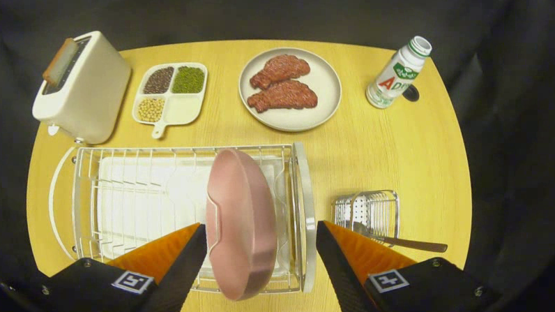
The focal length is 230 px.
Question: the white plate at pixel (291, 120) how wide
[centimetres]
Answer: about 19.8 cm

Question: Could you figure out which of the white toaster and the dish rack at pixel (139, 186) is farther away?
Answer: the dish rack

Question: What's farther from the viewpoint: the white plate at pixel (291, 120) or the small bottle?
Answer: the white plate

